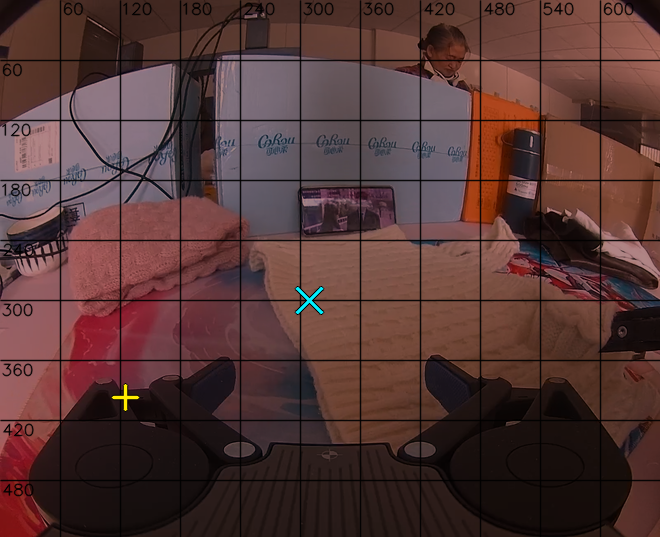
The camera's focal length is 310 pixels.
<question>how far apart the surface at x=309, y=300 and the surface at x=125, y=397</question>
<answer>18.0 centimetres</answer>
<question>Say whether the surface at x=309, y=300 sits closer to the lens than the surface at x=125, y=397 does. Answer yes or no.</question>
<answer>no</answer>
